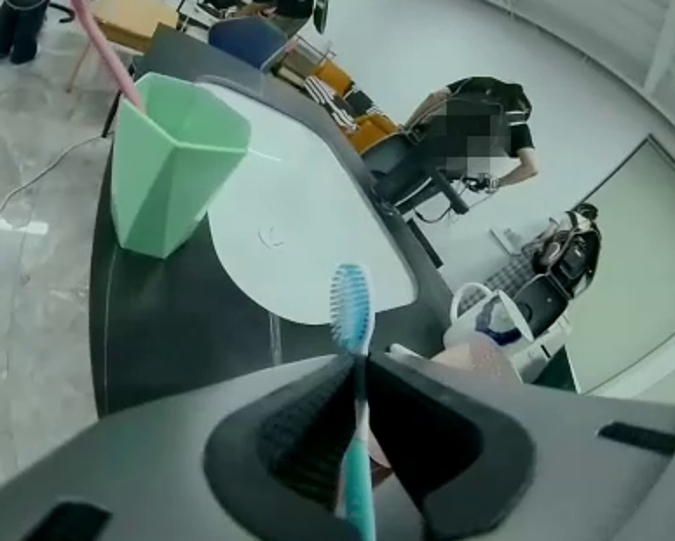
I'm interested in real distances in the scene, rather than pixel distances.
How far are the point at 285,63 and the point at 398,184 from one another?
387.6cm

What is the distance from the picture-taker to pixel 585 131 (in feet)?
5.509

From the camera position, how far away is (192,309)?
161mm

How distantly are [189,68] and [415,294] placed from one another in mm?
502

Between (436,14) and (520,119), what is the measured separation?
121.67 inches

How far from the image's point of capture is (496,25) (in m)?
1.984

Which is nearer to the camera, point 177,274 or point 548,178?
point 177,274

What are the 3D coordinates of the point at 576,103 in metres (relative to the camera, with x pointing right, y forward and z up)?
(2.347, 1.669, 1.559)

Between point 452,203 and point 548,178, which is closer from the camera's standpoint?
point 452,203

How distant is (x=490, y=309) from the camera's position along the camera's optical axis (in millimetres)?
271

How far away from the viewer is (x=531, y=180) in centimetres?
209.7

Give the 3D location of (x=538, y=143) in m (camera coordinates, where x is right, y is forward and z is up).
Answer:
(1.989, 1.997, 1.201)

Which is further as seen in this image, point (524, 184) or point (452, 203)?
point (524, 184)

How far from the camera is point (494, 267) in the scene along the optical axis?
1.890 meters

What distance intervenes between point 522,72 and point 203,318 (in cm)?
344.1

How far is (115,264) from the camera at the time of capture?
14.0 centimetres

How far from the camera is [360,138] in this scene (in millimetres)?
2594

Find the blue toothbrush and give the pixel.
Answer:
[351, 304]
